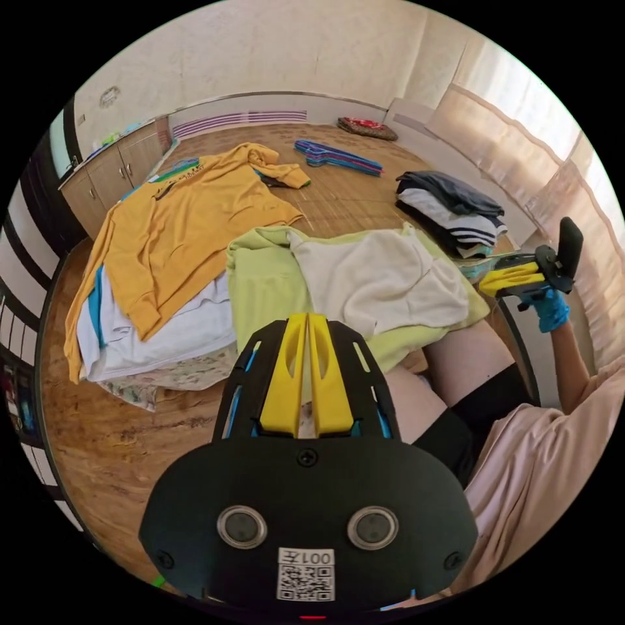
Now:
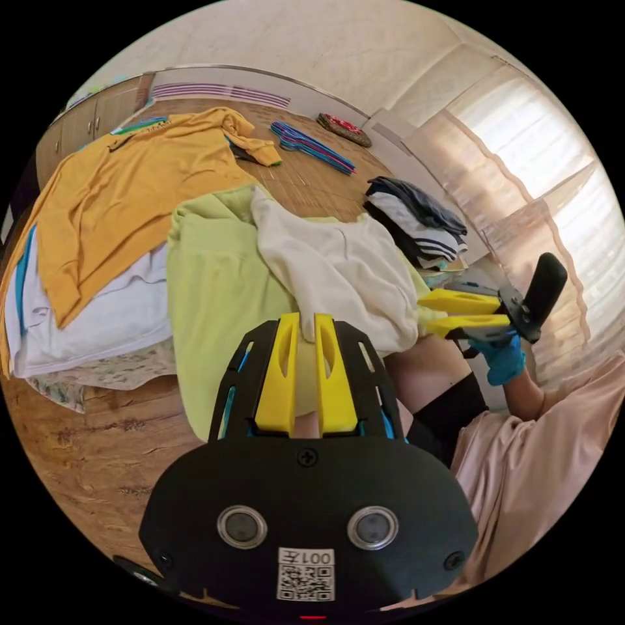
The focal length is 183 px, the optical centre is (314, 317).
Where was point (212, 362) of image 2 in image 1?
hidden
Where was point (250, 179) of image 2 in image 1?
[285, 206]
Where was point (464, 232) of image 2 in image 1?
[501, 213]
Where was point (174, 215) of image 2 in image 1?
[228, 251]
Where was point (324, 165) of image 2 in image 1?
[352, 172]
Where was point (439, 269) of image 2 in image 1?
[484, 255]
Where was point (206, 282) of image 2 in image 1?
[258, 299]
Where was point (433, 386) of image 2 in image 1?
[471, 378]
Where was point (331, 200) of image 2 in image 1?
[362, 207]
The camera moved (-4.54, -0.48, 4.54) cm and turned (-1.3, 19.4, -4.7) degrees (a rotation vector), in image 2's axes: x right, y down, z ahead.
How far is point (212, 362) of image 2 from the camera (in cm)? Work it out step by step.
Same point in image 1: hidden, so can't triangulate
Estimated depth ≈ 16.2 cm
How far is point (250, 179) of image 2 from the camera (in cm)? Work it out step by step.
Same point in image 1: (285, 206)
Lens distortion: too large to triangulate
Estimated depth ≈ 32.1 cm
